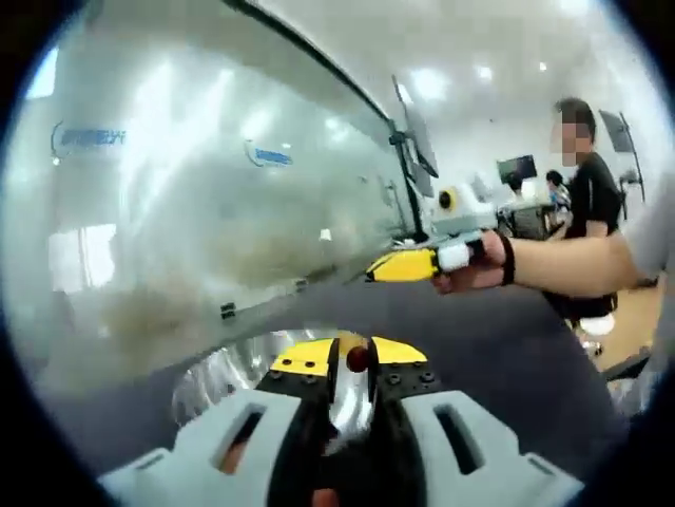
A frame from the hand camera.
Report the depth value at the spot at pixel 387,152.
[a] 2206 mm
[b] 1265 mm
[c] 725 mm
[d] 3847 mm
[a] 2206 mm
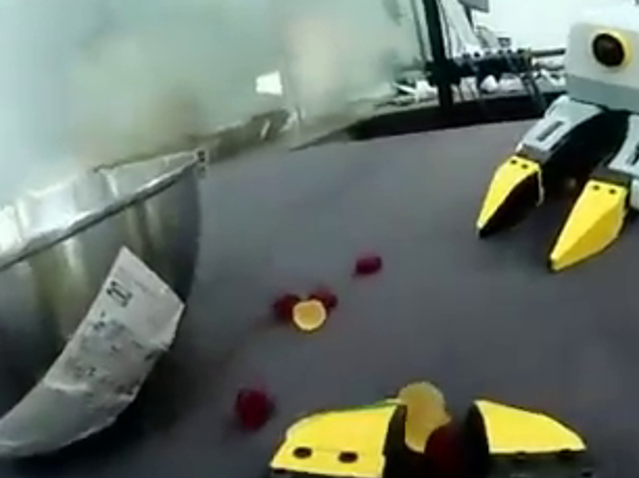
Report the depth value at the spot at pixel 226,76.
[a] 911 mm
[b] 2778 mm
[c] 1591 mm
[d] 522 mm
[a] 911 mm
